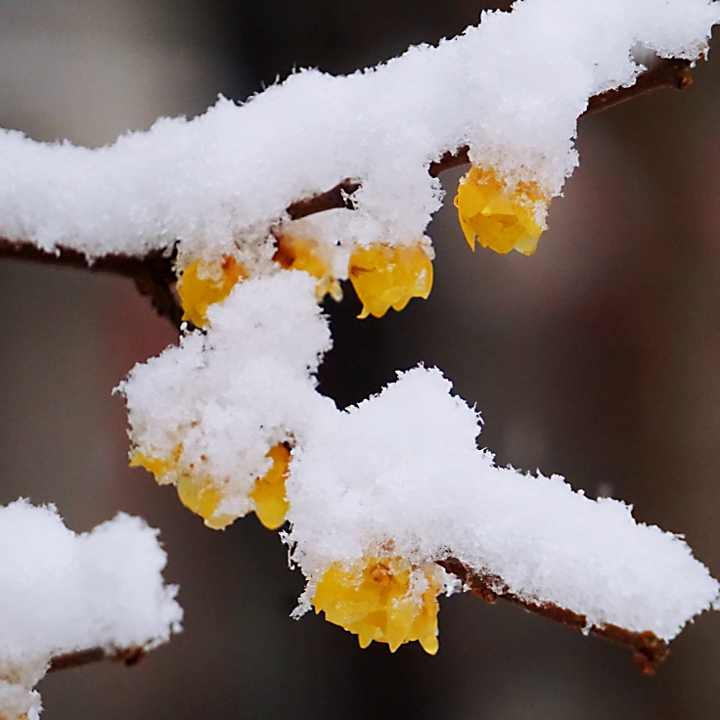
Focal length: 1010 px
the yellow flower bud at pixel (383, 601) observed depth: 14.7 centimeters
